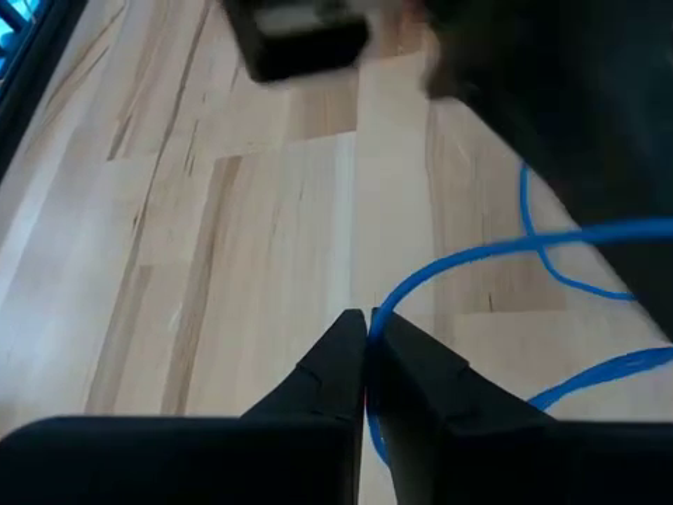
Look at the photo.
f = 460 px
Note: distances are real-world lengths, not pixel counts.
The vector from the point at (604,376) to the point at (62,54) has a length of forty-six centimetres.
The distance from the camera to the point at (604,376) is sixteen centimetres.
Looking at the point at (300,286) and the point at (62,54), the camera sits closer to the point at (300,286).
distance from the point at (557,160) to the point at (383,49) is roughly twenty-one centimetres
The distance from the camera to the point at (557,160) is ten centimetres.
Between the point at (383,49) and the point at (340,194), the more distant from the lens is the point at (383,49).
